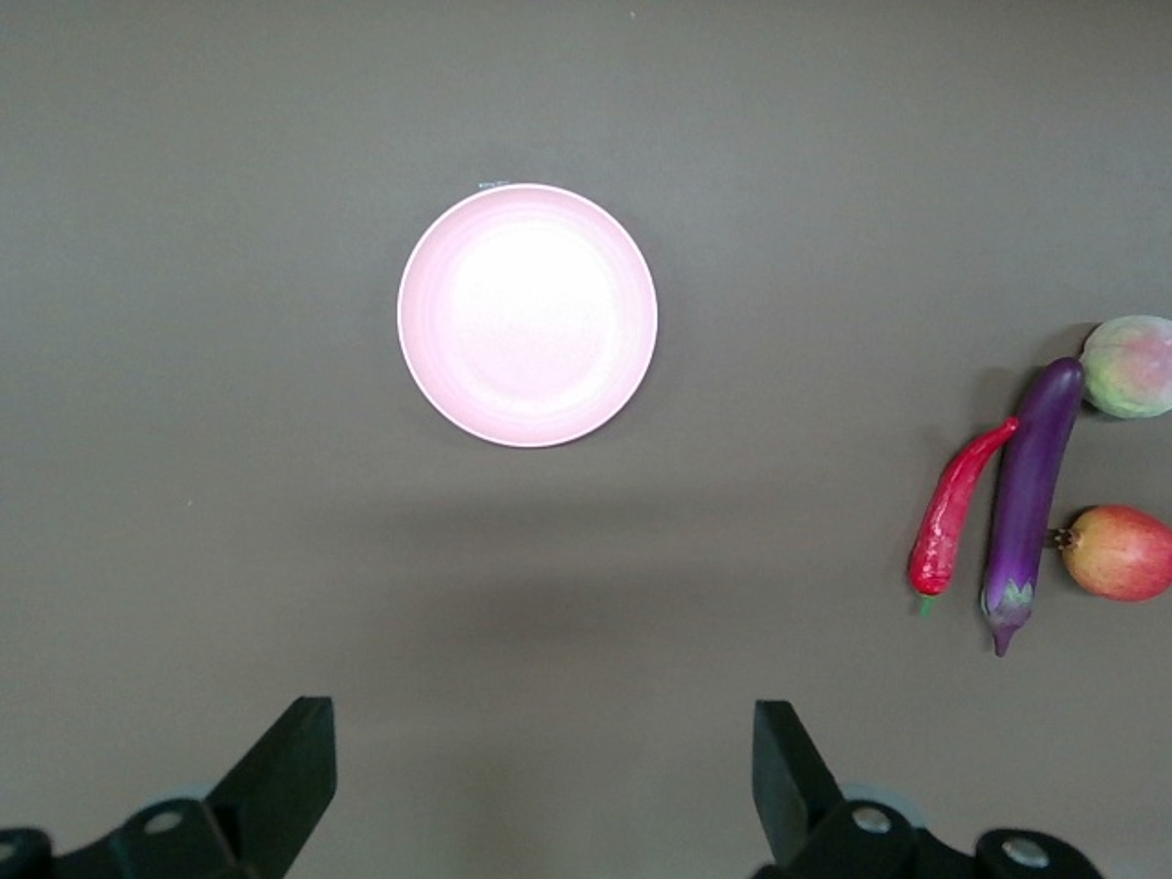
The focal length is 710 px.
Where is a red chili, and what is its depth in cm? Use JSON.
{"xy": [934, 553], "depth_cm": 58.4}
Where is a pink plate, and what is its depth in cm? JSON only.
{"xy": [526, 292], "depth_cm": 56.0}
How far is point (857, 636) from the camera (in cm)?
61.6
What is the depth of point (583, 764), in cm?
62.6
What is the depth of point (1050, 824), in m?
0.646
